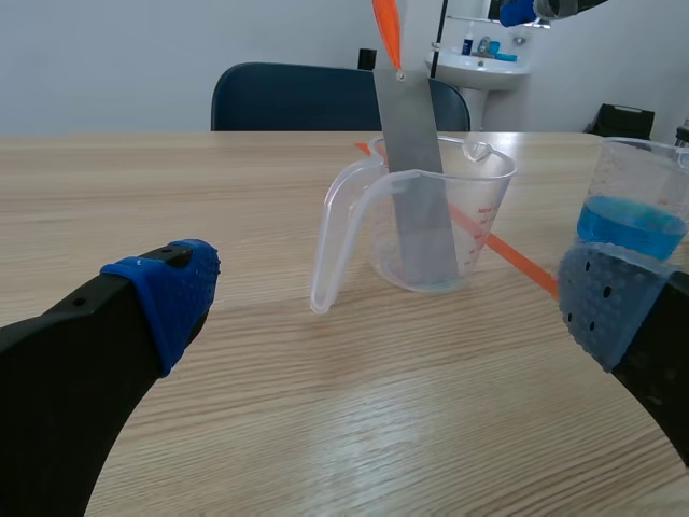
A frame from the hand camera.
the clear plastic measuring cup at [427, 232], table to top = 0.088 m
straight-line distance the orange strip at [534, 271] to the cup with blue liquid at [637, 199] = 0.096 m
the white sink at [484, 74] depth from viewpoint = 1.984 m
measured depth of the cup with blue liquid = 0.323 m
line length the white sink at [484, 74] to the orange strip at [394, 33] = 1.954 m
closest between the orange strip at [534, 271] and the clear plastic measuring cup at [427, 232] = the clear plastic measuring cup
